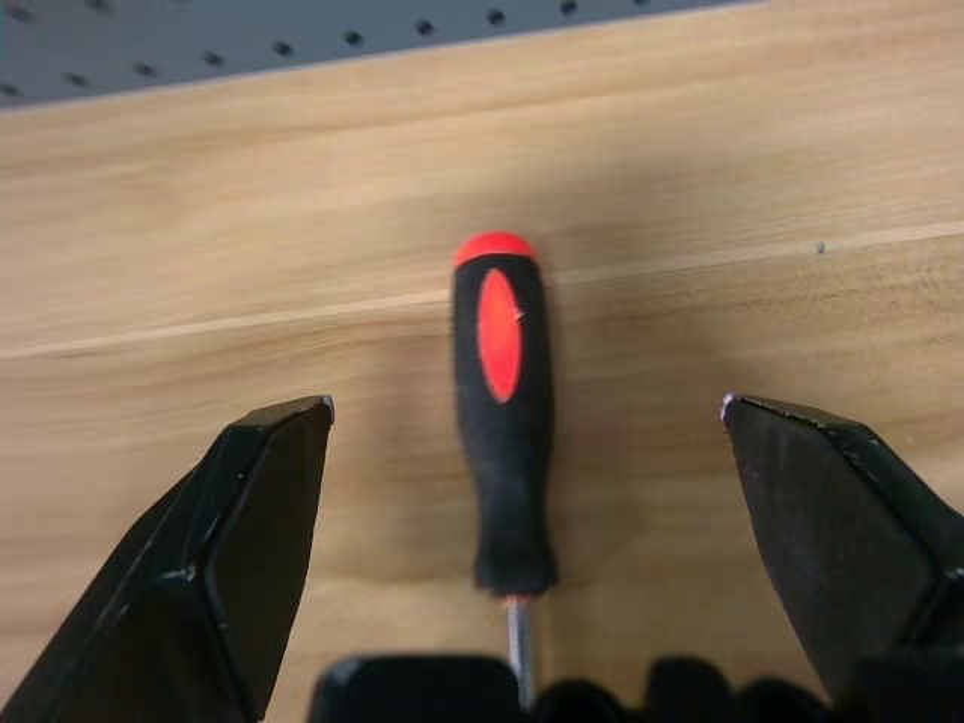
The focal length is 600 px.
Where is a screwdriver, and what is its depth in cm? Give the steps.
Pixel: (500, 431)
Edge pixels: (470, 471), (547, 468)
Span in pixels = √((547 − 470)² + (471 − 468)²) = 77 px
Physical span ≈ 1.7 cm
Depth = focal length × physical span ÷ span in pixels = 600 × 1.7 ÷ 77 = 13.2 cm
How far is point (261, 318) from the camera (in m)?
0.173
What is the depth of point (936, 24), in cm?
18.2
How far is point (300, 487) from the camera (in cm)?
8.6
